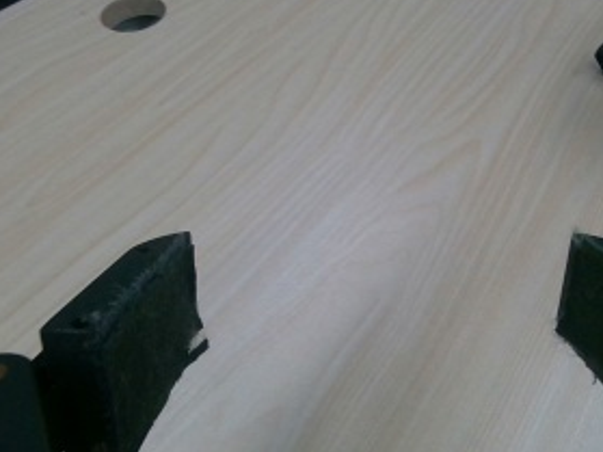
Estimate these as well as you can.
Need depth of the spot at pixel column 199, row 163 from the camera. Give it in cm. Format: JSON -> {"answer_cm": 29.0}
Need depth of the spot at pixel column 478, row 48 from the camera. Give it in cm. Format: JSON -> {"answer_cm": 34.1}
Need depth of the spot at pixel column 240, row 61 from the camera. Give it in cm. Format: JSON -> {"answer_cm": 34.2}
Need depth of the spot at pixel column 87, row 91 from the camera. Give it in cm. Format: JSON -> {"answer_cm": 33.0}
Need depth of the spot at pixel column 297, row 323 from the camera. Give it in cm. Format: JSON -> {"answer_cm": 23.0}
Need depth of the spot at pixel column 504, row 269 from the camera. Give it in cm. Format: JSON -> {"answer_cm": 24.0}
